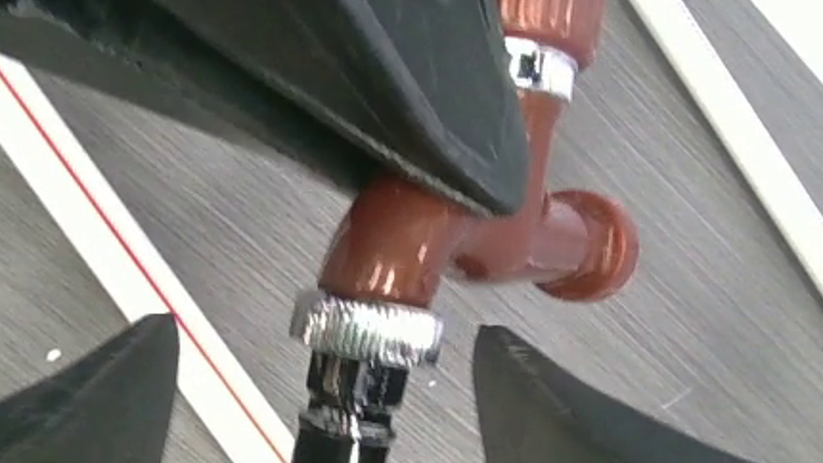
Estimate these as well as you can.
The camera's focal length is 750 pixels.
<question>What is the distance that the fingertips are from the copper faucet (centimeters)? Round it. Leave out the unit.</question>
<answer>4</answer>
